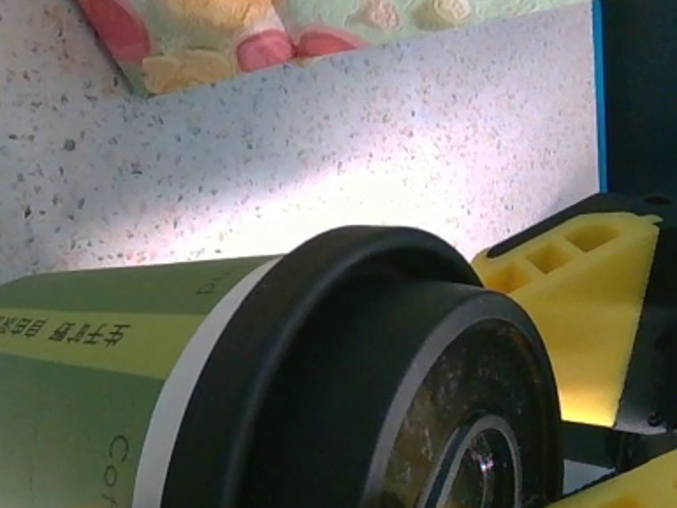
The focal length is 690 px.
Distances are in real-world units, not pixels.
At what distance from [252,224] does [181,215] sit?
0.035 metres

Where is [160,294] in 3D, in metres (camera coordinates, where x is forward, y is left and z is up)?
(0.113, 0.030, -0.007)

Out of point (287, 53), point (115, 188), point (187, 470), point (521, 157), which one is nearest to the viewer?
point (187, 470)

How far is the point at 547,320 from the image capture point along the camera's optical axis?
0.550 feet

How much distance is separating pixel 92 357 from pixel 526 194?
0.431 meters

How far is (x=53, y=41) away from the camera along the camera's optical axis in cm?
17.8

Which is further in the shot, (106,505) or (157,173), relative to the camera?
(157,173)

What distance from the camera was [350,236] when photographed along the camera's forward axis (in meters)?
0.102

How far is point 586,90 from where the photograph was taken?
2.003 feet

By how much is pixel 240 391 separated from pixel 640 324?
0.128 m

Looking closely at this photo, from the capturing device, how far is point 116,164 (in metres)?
0.197

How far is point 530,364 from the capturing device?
0.117 meters

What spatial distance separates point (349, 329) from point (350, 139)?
222mm

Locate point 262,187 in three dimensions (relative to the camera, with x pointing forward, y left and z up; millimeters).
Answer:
(254, 28, 25)

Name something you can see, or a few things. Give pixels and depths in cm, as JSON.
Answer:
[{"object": "lid", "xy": [343, 471], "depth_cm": 7.8}]

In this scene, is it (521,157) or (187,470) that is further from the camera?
(521,157)

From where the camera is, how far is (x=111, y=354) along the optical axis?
0.103 meters

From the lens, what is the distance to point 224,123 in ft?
0.772
